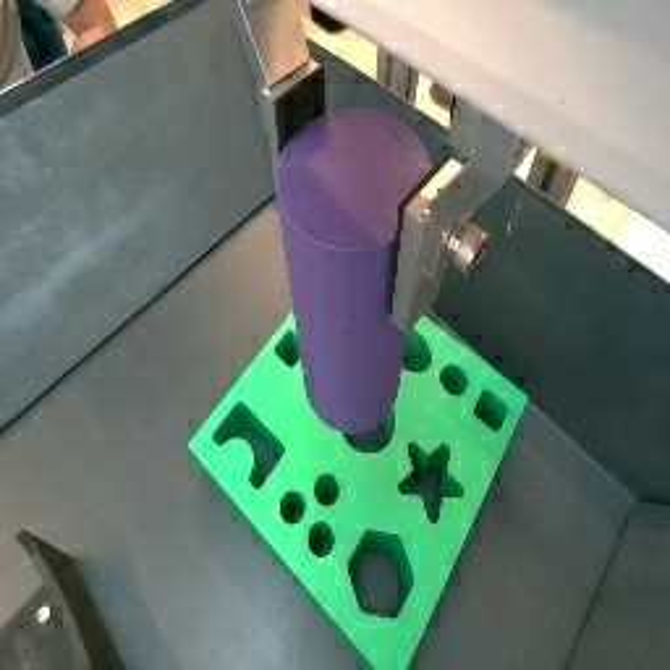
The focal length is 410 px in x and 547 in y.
Compute the depth of the point at (147, 378) in camera coordinates. (in cm)
46.1
Please tell me the depth of the point at (529, 579) as seen from the camera. (in cm)
36.5
Seen from the camera, which is farther off, the point at (357, 338) or the point at (197, 611)?
point at (197, 611)
how far is the point at (529, 579) from the point at (357, 338) in real life
(in cm)
32.2
Estimate the camera's range to the point at (150, 87). (in cm)
47.5
Tell me how far it is between the point at (391, 184) and the point at (147, 378). (in cm)
40.6
Report the point-to-point distance between the point at (150, 87) and the point at (197, 611). (in cm)
42.7
Checking: how far is the point at (391, 184) from my camera right now? (in cm)
13.0
